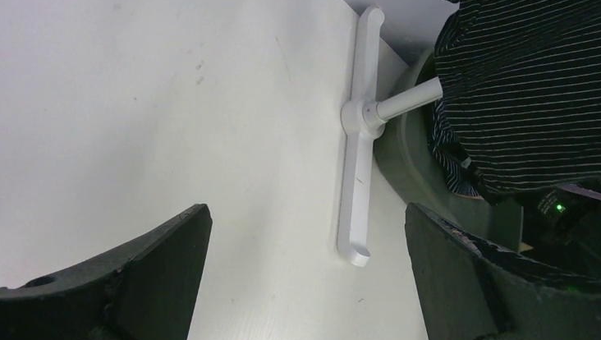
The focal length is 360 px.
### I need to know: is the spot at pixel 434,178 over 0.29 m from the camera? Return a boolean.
True

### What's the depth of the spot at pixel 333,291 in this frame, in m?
0.386

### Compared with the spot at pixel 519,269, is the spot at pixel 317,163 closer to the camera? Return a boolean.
False

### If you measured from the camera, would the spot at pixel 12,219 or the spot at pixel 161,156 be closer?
spot at pixel 12,219

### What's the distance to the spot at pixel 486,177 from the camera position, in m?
0.286

